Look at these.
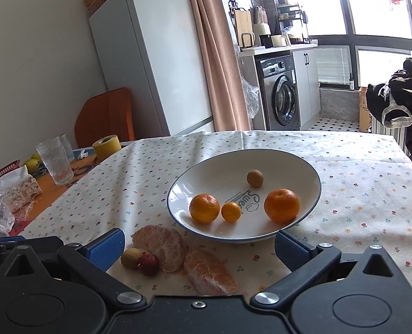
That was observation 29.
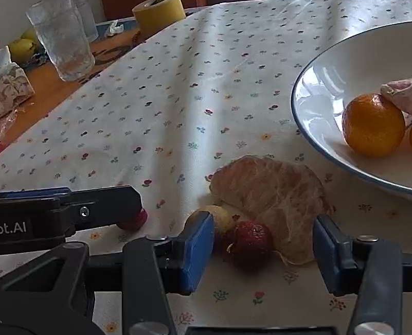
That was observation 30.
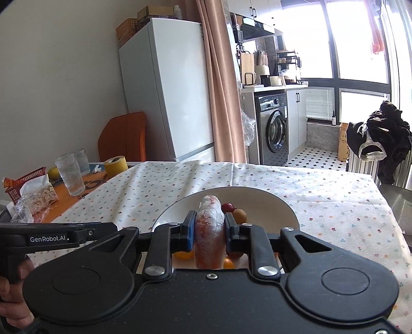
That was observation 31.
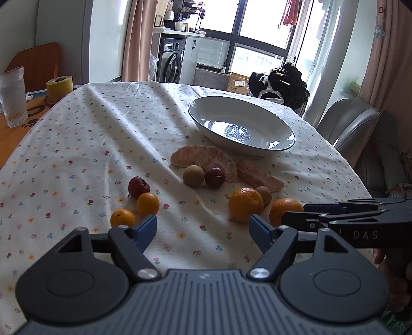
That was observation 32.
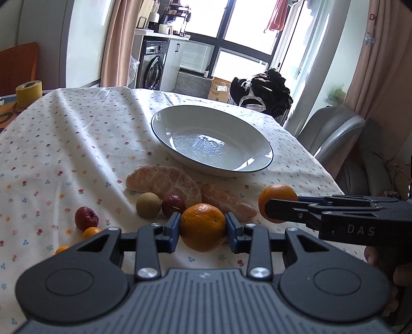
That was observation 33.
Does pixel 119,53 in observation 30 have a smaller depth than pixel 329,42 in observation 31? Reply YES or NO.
YES
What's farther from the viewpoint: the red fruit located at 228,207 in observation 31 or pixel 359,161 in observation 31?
pixel 359,161 in observation 31
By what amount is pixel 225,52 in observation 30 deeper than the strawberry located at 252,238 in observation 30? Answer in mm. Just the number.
243
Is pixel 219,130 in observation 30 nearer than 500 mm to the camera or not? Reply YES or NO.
YES
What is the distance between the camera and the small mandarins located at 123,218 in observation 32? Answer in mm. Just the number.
162
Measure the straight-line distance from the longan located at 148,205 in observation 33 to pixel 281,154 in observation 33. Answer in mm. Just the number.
318
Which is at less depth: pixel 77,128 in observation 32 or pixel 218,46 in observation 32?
pixel 77,128 in observation 32
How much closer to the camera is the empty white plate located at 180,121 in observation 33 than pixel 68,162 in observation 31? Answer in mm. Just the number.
104
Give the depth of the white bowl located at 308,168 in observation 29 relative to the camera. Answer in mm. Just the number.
310
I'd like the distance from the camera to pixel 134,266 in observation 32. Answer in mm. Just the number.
62
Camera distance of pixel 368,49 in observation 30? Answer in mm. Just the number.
276
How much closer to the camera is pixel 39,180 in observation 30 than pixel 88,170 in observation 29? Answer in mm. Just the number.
263
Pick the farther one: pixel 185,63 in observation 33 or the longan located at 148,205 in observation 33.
pixel 185,63 in observation 33
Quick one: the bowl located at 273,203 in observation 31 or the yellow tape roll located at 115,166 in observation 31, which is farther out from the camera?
yellow tape roll
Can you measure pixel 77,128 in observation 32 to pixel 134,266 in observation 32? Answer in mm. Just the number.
319
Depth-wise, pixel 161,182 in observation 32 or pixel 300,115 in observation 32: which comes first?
pixel 161,182 in observation 32
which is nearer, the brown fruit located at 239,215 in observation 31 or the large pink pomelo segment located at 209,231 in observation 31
large pink pomelo segment
